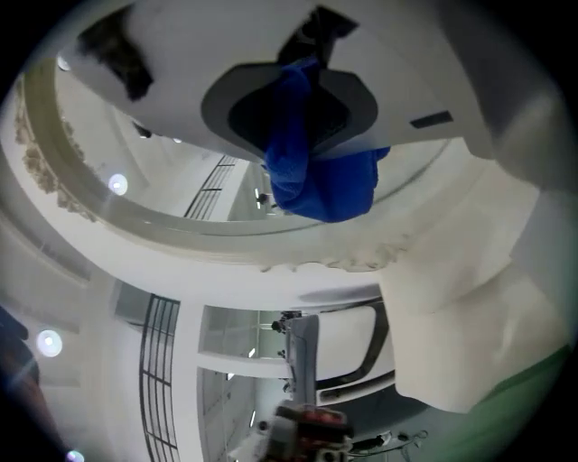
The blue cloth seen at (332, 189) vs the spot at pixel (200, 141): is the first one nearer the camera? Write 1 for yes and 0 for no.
0
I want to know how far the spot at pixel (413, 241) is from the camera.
Close to 8.1 inches.
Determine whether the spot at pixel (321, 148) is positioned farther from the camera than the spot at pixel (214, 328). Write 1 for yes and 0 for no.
0
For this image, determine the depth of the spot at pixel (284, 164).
3.2 inches or so.
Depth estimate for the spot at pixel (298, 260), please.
8.6 inches, roughly.
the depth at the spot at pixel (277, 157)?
It's about 3.2 inches away.
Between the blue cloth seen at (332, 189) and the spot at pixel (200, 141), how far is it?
It's about 4.0 inches.
